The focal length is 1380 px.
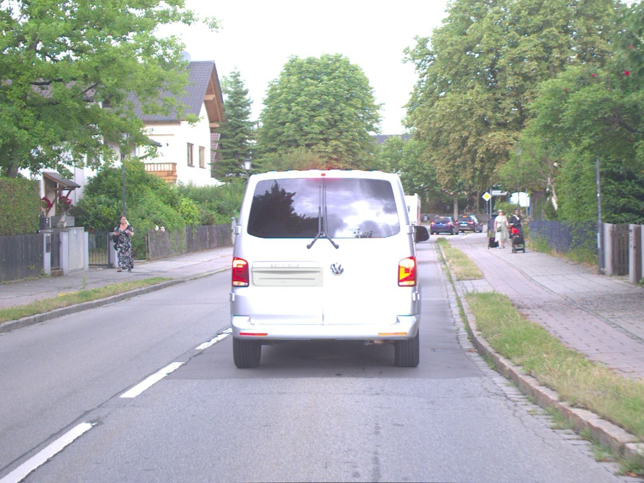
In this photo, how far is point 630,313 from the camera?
18.9m

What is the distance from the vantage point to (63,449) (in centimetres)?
909

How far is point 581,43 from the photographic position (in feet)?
206

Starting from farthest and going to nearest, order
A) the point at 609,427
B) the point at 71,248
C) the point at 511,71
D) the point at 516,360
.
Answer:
the point at 511,71 > the point at 71,248 > the point at 516,360 > the point at 609,427

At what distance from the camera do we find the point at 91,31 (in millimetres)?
29900

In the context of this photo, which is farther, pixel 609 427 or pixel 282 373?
pixel 282 373

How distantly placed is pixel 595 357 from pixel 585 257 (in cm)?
2451

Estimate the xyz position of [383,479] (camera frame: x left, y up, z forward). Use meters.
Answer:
(-0.36, -1.36, 7.96)

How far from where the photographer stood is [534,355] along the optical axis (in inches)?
519

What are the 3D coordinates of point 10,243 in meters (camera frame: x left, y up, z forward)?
(6.74, -0.05, 29.96)

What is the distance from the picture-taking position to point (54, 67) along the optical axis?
3053 centimetres

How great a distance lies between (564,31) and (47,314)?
1701 inches

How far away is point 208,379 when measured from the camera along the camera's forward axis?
42.4ft

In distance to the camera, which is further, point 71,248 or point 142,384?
point 71,248

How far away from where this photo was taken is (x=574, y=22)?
60.2 metres

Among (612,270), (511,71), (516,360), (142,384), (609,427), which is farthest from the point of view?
(511,71)

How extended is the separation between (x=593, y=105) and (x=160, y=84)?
16.2 metres

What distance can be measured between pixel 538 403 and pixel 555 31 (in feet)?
168

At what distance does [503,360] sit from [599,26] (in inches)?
1944

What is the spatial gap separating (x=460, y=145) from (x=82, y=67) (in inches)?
1452

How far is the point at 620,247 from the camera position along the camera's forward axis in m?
30.2

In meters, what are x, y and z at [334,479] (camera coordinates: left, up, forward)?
(-0.07, -1.36, 7.93)

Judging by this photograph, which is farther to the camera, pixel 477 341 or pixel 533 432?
pixel 477 341
